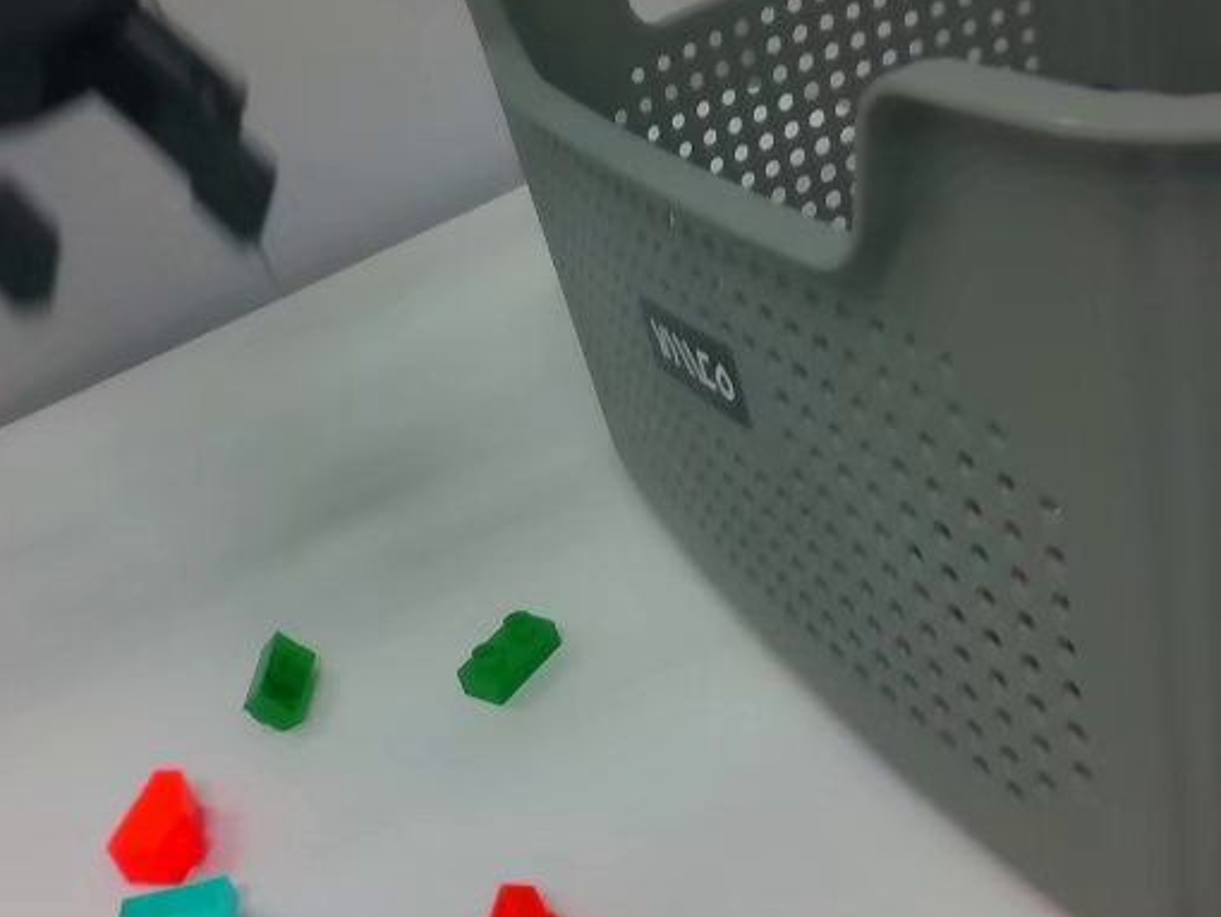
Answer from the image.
- Please give distance of the small green block located at (x=527, y=640) from the red block located at (x=159, y=841).
(A) 12.4 centimeters
(B) 6.7 centimeters
- A
- What would you say the width of the red block located at (x=159, y=841) is?
- 2.6 centimeters.
- The small green block located at (x=527, y=640) — depth?
(A) 153.2 centimeters
(B) 44.5 centimeters
(C) 82.6 centimeters
(D) 24.0 centimeters
- B
